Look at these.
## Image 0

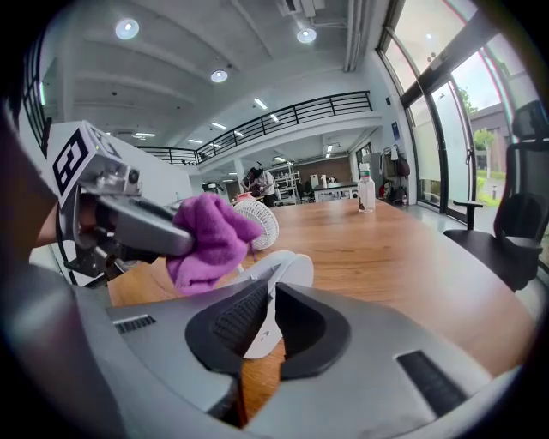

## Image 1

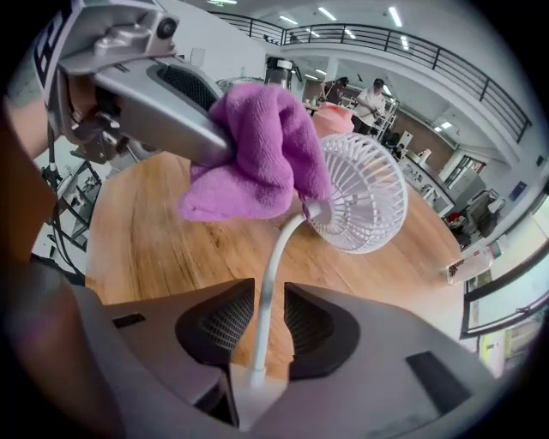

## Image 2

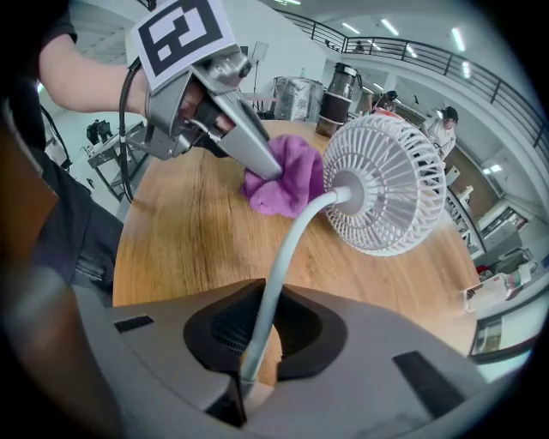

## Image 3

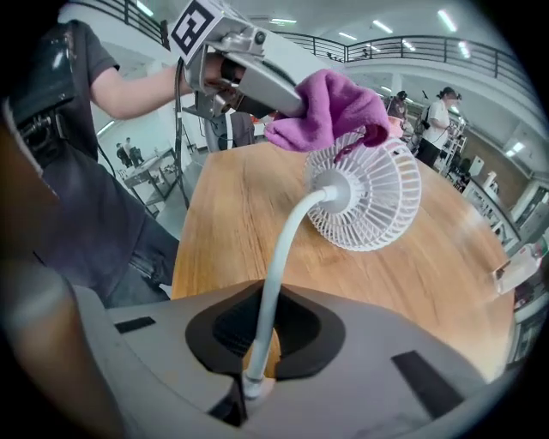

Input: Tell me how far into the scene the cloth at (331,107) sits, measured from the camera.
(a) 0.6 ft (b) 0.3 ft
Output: b
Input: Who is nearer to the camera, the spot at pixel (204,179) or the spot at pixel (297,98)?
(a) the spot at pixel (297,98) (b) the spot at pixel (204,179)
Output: a
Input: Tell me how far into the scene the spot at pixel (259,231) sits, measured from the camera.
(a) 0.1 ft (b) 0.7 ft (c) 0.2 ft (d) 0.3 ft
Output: b
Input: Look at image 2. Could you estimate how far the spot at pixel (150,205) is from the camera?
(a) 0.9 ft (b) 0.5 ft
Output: b
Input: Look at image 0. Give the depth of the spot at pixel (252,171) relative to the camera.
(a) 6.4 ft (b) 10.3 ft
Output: b
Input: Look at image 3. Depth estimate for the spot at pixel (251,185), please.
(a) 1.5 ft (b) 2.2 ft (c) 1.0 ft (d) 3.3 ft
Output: c
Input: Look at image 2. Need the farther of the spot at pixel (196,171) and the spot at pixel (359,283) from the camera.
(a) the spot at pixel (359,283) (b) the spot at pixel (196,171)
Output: b
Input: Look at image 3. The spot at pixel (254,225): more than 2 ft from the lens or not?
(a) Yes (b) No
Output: b
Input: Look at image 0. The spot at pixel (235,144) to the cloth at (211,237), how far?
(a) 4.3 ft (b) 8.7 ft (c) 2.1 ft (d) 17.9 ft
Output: d
